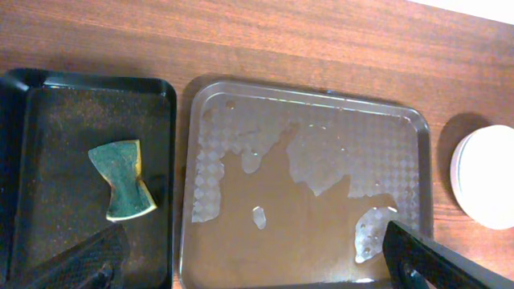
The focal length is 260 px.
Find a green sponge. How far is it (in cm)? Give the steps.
Position in the image: (115, 157)
Edges: (112, 143), (132, 217)
Size in pixels = sqrt((132 - 112)^2 + (217 - 143)^2) = 77 px
True size: about 9.2 cm
Depth = focal length * true size / size in pixels = 260 * 9.2 / 77 = 31.1 cm
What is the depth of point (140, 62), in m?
0.358
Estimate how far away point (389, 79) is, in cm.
46.9
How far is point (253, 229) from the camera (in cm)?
37.2
